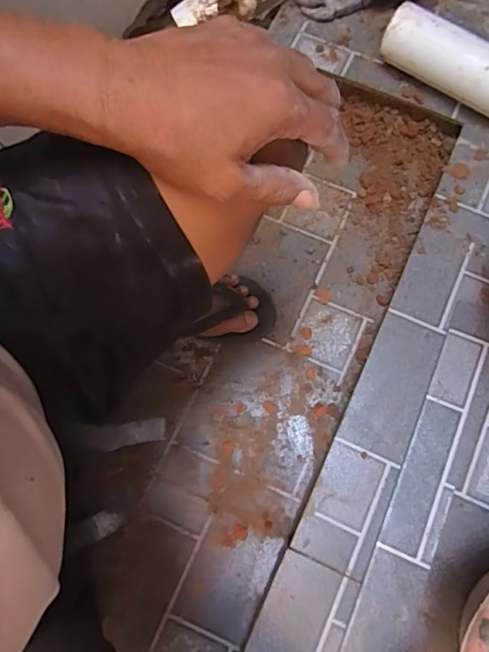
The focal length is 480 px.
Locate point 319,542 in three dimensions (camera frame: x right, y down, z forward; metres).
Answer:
(0.099, 0.276, 0.620)

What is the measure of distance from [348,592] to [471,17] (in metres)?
0.951

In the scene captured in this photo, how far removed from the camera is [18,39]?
242 mm

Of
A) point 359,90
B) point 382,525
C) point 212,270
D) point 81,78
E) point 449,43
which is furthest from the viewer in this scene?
point 359,90

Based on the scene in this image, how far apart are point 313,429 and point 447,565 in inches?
9.87

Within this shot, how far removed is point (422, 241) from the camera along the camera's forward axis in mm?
709

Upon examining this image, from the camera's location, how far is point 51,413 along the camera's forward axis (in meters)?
0.415

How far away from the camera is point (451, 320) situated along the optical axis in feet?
2.186

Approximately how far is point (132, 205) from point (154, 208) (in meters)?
0.013

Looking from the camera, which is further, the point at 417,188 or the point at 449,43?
the point at 417,188

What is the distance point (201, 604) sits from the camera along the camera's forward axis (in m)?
0.691

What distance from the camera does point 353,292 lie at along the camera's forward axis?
0.783m

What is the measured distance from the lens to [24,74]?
0.241m

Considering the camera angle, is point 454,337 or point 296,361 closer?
point 454,337

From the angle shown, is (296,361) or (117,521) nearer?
(117,521)

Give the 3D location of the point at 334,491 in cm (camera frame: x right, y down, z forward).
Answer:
(12.1, 21.7, 63.3)

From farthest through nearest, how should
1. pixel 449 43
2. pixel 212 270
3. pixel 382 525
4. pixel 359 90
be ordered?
1. pixel 359 90
2. pixel 449 43
3. pixel 382 525
4. pixel 212 270

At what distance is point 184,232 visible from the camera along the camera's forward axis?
33.5 cm

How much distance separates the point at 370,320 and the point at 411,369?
0.431 ft

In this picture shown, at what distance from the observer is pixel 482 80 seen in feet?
2.222

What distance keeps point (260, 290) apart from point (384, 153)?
33.6 centimetres

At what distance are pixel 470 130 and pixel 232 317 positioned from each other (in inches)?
19.66

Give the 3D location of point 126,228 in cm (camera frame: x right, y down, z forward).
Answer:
(-7.6, -6.5, 32.5)
